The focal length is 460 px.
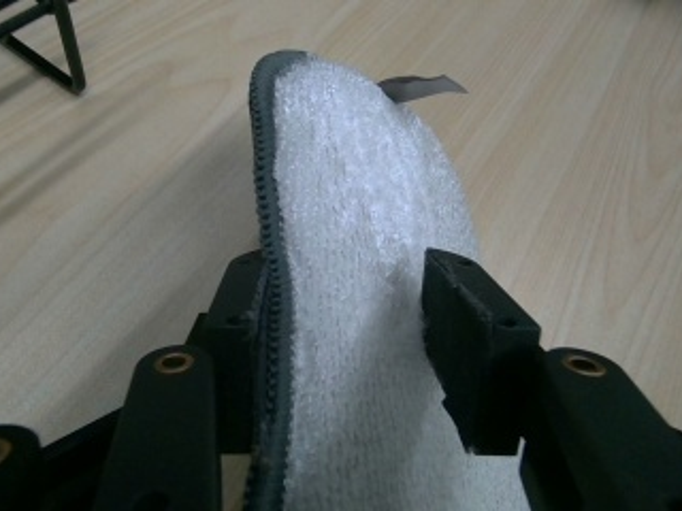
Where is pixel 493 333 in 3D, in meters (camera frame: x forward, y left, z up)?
(0.074, -0.024, -0.012)

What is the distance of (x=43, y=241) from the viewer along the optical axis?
0.428 feet

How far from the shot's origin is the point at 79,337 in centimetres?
12.2

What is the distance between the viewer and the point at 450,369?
0.089 meters

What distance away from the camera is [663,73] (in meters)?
0.262

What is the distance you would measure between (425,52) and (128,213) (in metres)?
0.152

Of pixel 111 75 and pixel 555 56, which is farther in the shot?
pixel 555 56

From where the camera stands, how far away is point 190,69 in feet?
0.569

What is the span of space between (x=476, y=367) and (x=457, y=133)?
0.142 metres

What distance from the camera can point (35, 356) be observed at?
0.117 metres

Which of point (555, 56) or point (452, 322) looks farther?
point (555, 56)

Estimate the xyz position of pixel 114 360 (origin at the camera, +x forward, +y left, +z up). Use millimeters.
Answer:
(122, 62, -29)

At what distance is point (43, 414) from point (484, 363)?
108mm

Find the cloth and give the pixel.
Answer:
(359, 213)

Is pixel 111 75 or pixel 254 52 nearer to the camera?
pixel 111 75

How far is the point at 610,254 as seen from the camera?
0.627 ft

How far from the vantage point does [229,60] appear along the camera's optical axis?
181 mm

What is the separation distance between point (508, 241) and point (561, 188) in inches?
1.68
